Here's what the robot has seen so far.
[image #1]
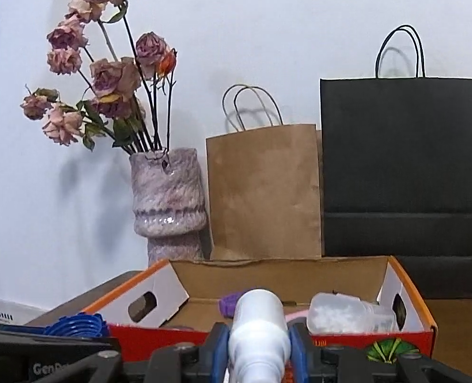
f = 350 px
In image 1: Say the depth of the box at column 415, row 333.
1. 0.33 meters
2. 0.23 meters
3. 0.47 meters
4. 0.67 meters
2
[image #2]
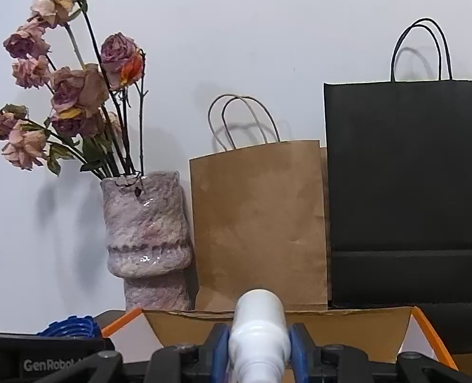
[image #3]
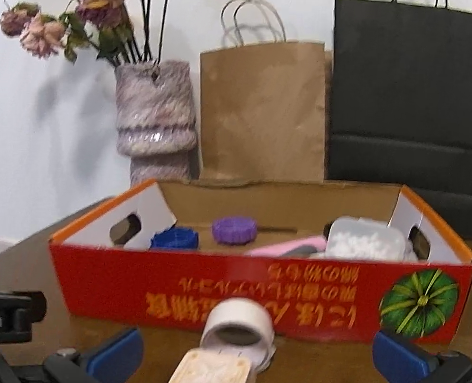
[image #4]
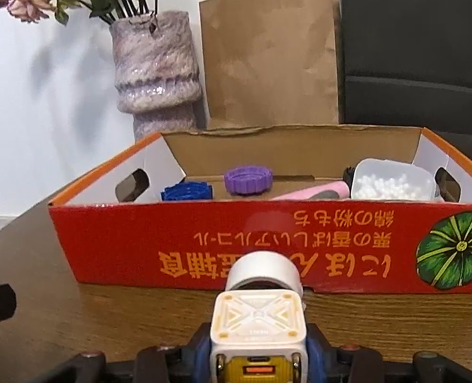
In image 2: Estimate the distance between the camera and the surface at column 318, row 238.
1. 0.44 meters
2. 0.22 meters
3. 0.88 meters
1
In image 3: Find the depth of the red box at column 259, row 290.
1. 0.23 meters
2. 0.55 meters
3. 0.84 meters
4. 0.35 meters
1
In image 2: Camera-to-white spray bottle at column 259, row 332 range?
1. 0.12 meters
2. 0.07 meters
1
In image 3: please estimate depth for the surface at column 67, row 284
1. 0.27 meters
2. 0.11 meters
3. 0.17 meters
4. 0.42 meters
1
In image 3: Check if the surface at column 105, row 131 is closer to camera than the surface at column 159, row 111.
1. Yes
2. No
2
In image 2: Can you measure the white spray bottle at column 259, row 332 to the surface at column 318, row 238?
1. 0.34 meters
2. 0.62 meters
1
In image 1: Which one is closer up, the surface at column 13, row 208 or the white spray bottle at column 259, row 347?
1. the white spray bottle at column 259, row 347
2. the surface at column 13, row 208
1
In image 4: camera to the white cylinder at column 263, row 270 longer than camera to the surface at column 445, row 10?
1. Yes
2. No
2
